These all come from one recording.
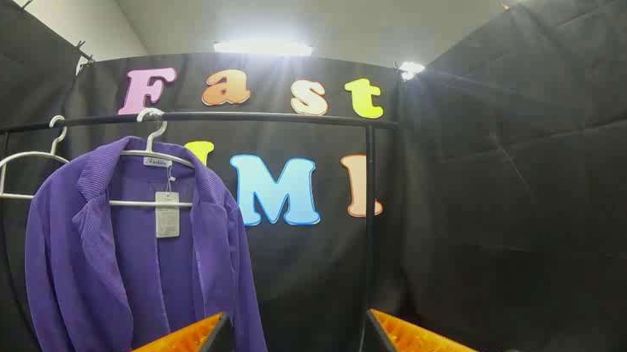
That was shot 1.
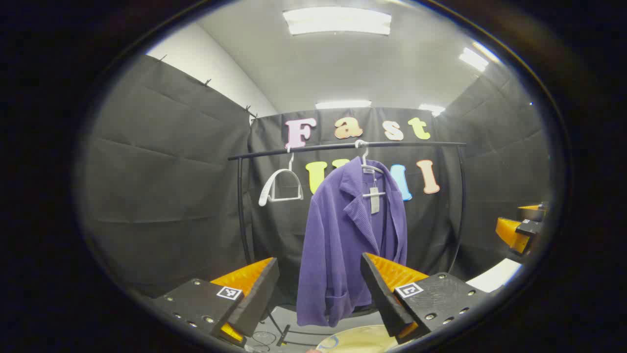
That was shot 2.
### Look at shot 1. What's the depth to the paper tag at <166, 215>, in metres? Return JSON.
{"estimate_m": 0.445}

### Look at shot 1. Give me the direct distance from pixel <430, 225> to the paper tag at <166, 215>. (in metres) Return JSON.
{"estimate_m": 0.904}

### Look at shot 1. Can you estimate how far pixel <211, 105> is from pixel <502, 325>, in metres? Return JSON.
{"estimate_m": 1.459}

